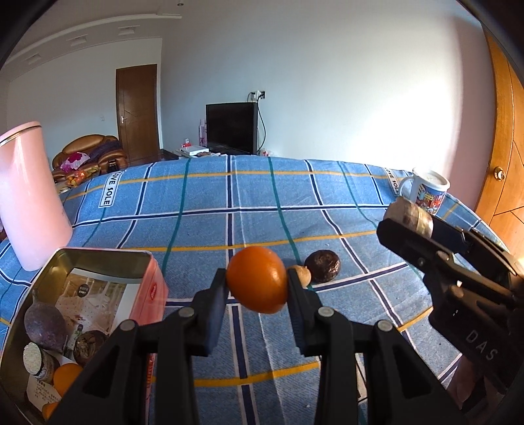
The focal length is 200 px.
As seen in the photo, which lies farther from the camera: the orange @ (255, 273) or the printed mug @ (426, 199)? The printed mug
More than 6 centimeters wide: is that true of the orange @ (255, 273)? Nope
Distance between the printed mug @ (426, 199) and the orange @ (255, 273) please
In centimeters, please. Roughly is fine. 42 centimeters
